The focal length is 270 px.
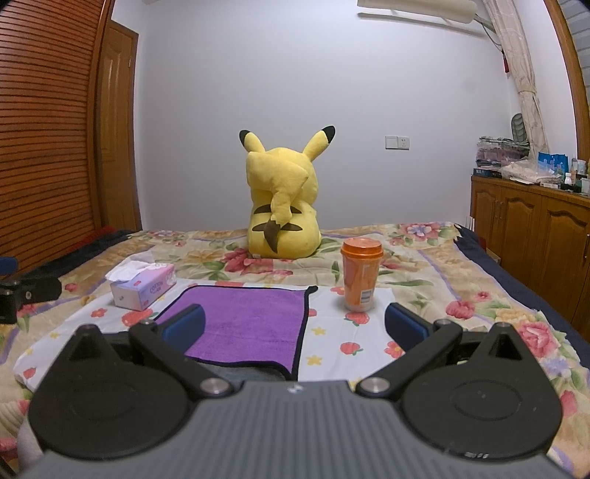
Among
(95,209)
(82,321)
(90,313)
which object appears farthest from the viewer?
(95,209)

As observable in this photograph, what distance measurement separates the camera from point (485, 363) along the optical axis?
0.055m

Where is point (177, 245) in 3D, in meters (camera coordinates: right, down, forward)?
(-0.474, 0.016, 1.012)

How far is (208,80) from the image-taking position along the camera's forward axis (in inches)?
65.28

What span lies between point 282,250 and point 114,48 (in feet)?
6.771

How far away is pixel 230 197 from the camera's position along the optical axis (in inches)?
74.74

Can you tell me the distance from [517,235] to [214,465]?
1.666 metres

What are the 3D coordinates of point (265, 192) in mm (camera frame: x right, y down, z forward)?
(-100, -157, 847)

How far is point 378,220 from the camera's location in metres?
1.845

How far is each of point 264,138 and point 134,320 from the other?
155.8 centimetres

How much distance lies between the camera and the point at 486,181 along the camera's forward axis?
144.2 cm

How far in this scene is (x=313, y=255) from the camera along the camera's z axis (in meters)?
0.875

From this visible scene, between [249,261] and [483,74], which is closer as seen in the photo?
[249,261]

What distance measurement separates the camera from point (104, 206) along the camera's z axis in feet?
3.147

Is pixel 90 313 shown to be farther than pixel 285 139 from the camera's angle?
No

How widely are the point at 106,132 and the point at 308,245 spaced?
1.700 meters

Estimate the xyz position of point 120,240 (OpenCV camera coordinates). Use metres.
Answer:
(-0.735, -0.008, 0.965)

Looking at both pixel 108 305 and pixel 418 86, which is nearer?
pixel 108 305

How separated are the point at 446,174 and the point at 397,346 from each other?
1691 mm

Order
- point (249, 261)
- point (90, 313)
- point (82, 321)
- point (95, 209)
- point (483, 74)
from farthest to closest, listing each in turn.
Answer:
point (483, 74), point (95, 209), point (249, 261), point (90, 313), point (82, 321)

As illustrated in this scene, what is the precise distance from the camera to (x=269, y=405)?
1.94 inches

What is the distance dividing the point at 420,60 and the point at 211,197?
1.831 meters

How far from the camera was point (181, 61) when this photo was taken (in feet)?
5.314
